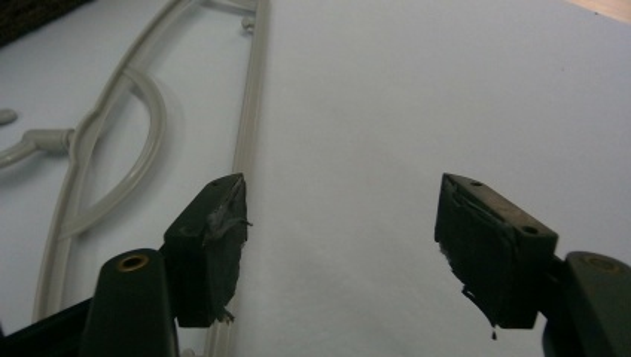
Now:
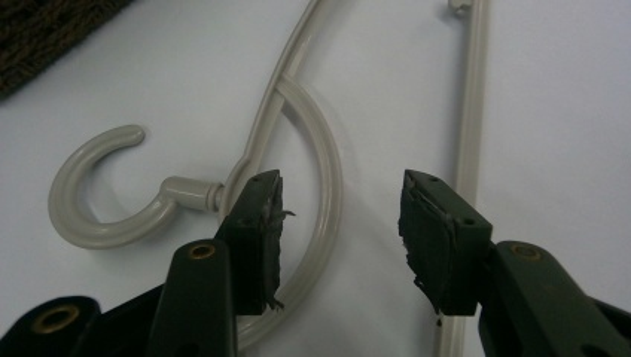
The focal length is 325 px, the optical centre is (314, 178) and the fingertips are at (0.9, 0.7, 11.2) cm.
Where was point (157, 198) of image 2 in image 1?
[20, 143]
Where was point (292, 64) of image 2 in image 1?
[137, 58]
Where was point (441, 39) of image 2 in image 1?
[240, 46]
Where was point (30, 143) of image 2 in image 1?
out of view
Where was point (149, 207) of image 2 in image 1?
[11, 152]
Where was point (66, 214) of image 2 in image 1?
out of view
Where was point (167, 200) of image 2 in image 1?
[28, 141]
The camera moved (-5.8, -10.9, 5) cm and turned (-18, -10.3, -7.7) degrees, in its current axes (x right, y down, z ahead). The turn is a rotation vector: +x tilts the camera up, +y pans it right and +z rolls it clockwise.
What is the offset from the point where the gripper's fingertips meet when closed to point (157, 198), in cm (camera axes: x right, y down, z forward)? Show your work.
In image 1: (20, 143)
Lens distortion: small
Corrected for the turn = (20, 143) rotated by (18, 10.3, 7.7) degrees = (103, 9)
Parallax in y = 9 - 198 = -189 px
Pixels from centre = 9 - 178 = -169 px
Depth = (focal length * move down - pixels from centre * move ahead) / parallax = (325 * (-10.9) - (-169) * 5) / (-189) = (-3542.5 - (-845)) / (-189) = -2697.5 / (-189) = 14.3 cm
Right of the camera = (x - centre x) * depth / focal length = (157 - 314) * 14.3 / 325 = -6.9 cm
Down from the camera = (y - centre y) * depth / focal length = (198 - 178) * 14.3 / 325 = 0.9 cm
Offset = (right, down, depth) - fingertips = (-6.9, 0.9, 14.3) - (0.9, 0.7, 11.2) = (-7.8, 0.2, 3.1) cm
Would the fingertips close on that exact spot? no
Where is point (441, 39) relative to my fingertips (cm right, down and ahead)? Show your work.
In image 1: (240, 46)
Lens distortion: small
Corrected for the turn = (240, 46) rotated by (18, 10.3, 7.7) degrees = (320, -98)
Parallax in y = -98 - 39 = -137 px
Pixels from centre = -98 - 178 = -276 px
Depth = (focal length * move down - pixels from centre * move ahead) / parallax = (325 * (-10.9) - (-276) * 5) / (-137) = (-3542.5 - (-1380)) / (-137) = -2162.5 / (-137) = 15.8 cm
Right of the camera = (x - centre x) * depth / focal length = (441 - 314) * 15.8 / 325 = 6.2 cm
Down from the camera = (y - centre y) * depth / focal length = (39 - 178) * 15.8 / 325 = -6.8 cm
Offset = (right, down, depth) - fingertips = (6.2, -6.8, 15.8) - (0.9, 0.7, 11.2) = (5.3, -7.5, 4.6) cm
Would the fingertips close on that exact spot? no
